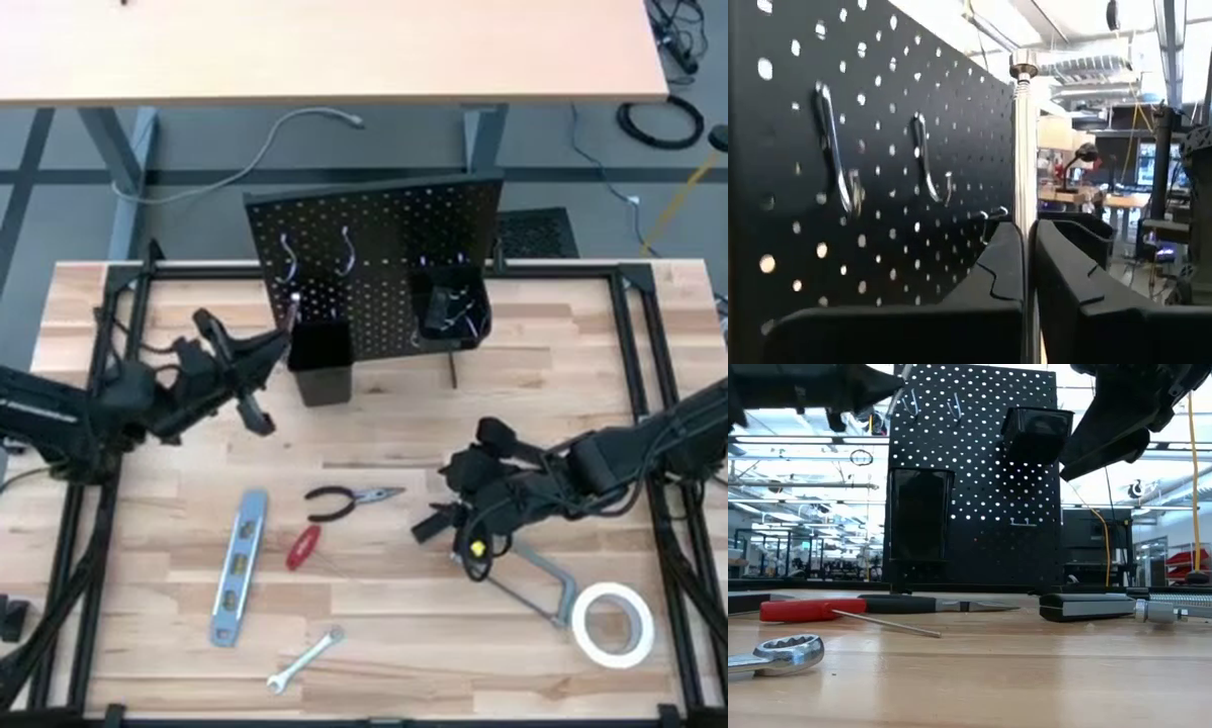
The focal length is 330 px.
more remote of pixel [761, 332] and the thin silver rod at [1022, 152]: pixel [761, 332]
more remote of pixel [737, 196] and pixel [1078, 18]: pixel [1078, 18]
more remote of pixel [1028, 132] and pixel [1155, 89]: pixel [1155, 89]
